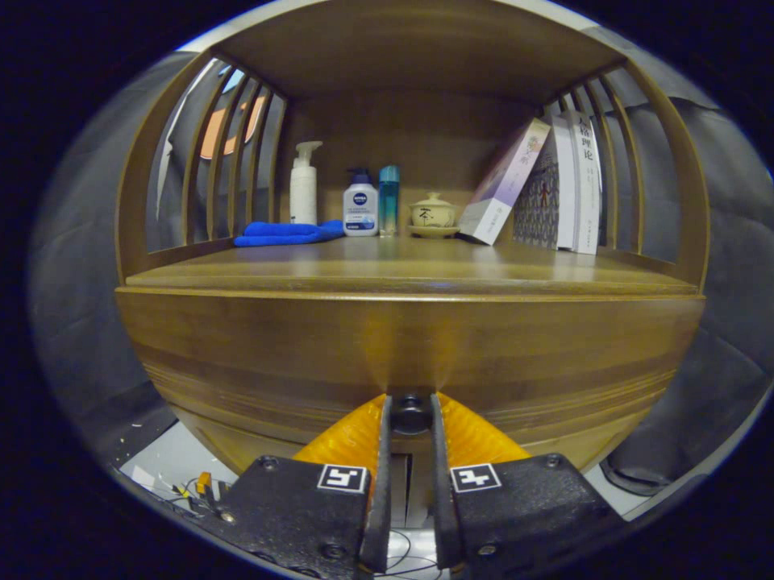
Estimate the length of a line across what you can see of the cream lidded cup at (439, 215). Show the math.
True span: about 7.2 cm
Edge pixels: (410, 215), (456, 215)
Span in the image = 456 - 410 = 46 px
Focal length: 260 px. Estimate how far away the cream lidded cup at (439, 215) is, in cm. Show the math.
Distance = focal length * true span / span in the image = 260 * 7.2 / 46 = 40.7 cm
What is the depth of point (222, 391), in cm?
13.8
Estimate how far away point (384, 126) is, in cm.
39.0
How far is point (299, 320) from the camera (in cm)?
12.1
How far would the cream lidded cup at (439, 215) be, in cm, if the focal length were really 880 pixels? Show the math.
Distance = focal length * true span / span in the image = 880 * 7.2 / 46 = 137.7 cm
